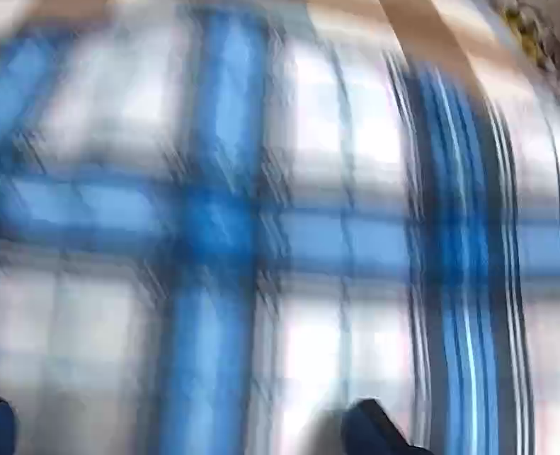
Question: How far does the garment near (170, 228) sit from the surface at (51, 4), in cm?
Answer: 20 cm or so.

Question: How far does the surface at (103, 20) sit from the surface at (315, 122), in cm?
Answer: 14 cm or so.

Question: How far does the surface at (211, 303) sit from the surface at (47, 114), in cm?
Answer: 12 cm or so.

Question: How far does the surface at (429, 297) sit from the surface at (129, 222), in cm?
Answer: 12 cm or so.

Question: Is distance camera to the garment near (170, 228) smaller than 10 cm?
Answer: No

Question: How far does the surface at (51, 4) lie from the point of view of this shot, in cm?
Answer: I'd say 23 cm.

